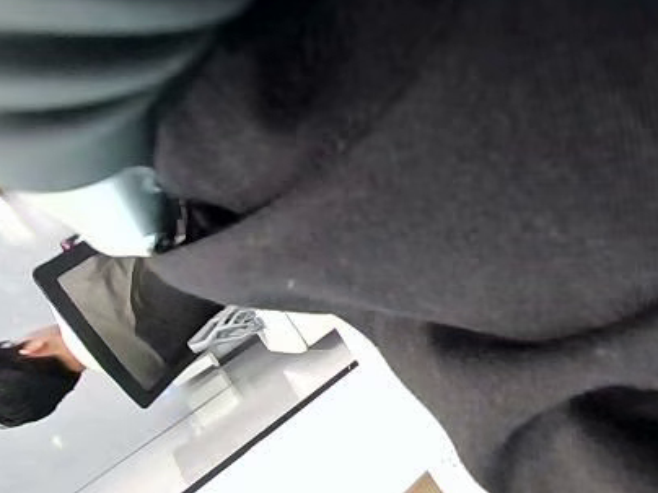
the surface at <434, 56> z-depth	5.6 centimeters
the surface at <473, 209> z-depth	5.7 centimeters
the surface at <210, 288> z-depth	8.6 centimeters
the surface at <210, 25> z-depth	6.2 centimeters
